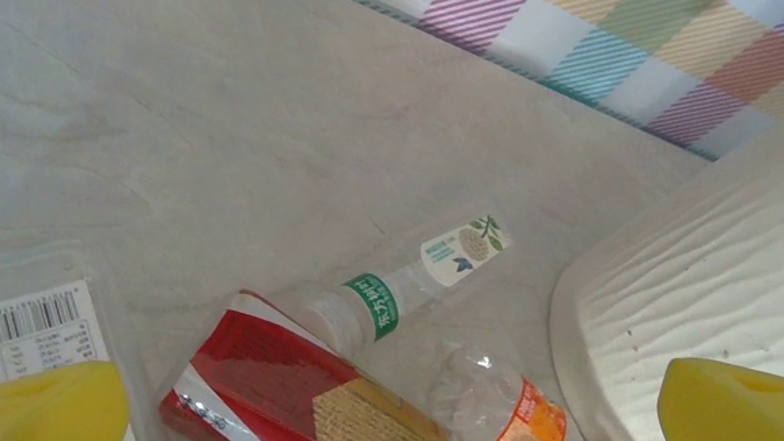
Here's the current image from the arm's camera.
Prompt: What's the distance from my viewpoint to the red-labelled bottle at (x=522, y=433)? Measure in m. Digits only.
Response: 0.304

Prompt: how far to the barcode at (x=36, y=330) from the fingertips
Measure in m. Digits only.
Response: 0.200

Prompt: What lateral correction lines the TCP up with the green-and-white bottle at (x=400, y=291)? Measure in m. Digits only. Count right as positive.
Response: +0.007

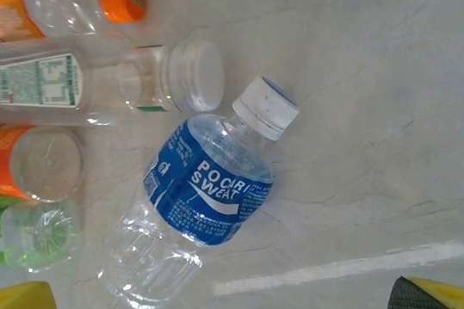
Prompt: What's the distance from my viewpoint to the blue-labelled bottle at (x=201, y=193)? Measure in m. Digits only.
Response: 0.172

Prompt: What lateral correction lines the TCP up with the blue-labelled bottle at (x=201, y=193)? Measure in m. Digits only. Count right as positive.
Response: -0.009

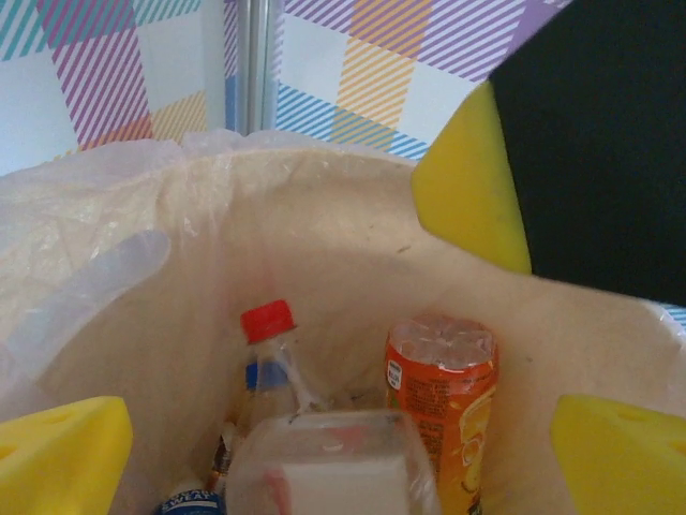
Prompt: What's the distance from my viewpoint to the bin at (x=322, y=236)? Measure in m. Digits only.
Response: 0.254

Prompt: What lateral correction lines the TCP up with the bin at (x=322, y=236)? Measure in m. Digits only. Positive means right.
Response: -0.009

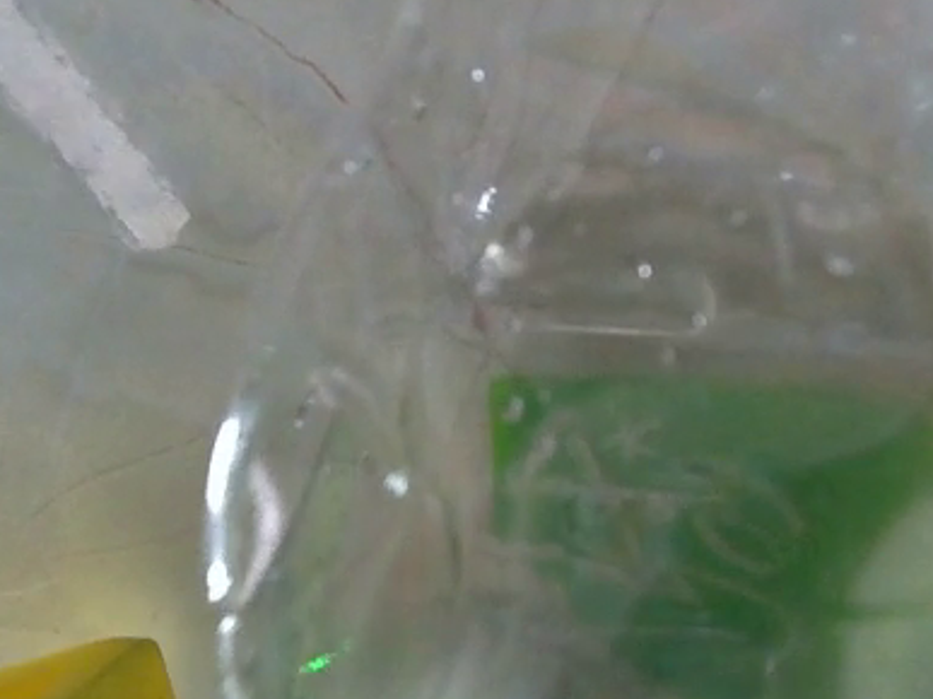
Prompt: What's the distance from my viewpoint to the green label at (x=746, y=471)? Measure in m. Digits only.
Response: 0.083

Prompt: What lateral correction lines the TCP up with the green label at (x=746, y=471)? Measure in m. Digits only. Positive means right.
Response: +0.016

